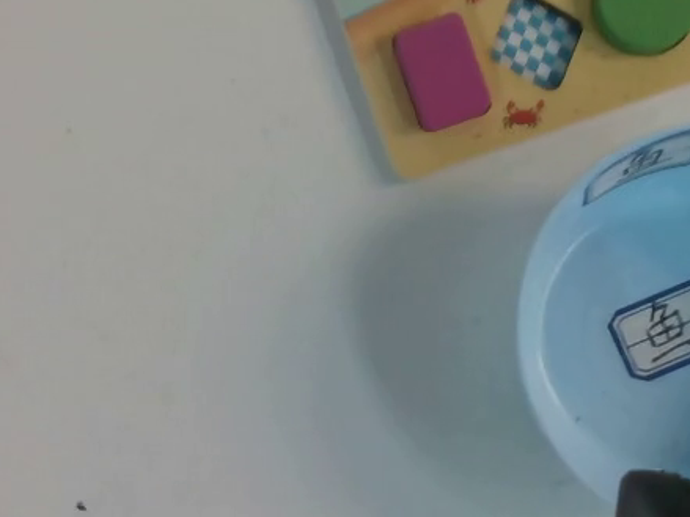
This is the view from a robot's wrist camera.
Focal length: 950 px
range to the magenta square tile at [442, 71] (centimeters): 31.0
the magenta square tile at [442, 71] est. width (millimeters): 25
